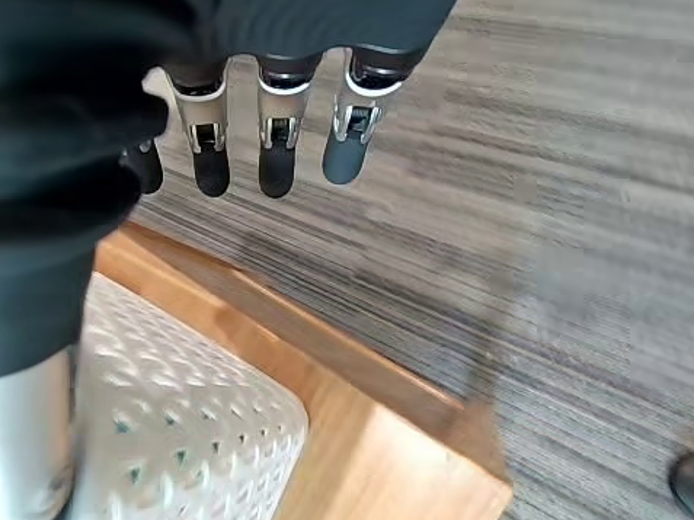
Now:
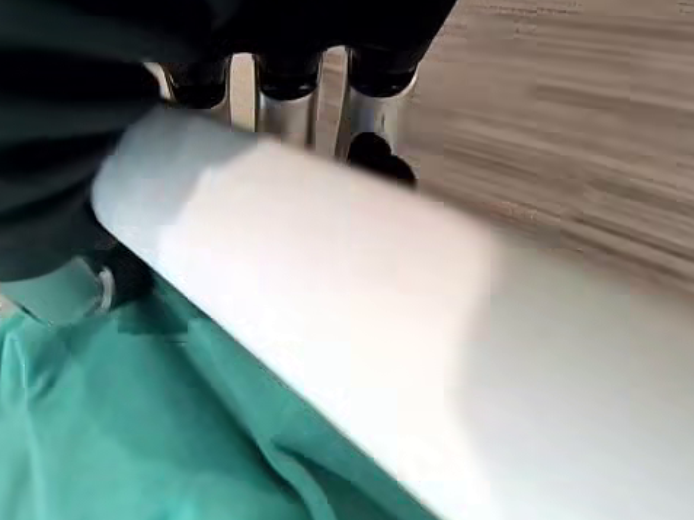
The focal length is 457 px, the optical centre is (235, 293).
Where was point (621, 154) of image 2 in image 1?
[518, 70]
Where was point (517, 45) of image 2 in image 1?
out of view
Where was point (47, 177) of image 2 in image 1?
moved
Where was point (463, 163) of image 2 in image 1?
hidden
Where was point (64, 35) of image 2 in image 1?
on the gripper
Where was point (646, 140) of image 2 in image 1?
[540, 54]
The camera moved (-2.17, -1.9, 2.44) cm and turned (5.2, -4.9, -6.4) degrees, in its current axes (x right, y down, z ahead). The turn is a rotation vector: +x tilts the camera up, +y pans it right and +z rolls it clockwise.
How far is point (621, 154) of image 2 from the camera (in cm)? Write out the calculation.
Same point in image 1: (518, 70)
Lens distortion: small
Corrected for the turn = (518, 70) rotated by (-5.2, 4.9, 6.4) degrees = (585, 143)
Parallax in x = 585 − 621 = -36 px
Pixels from centre = 585 − 235 = 350 px
Depth = (focal length × move right − pixels from centre × move ahead) ÷ parallax = (457 × (-2.17) − 350 × 2.44) ÷ (-36) = (-991.69 − 854) ÷ (-36) = -1845.69 ÷ (-36) = 51.3 cm
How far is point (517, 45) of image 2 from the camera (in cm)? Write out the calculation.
Same point in image 1: out of view, so can't triangulate
Estimated depth ≈ 59.2 cm
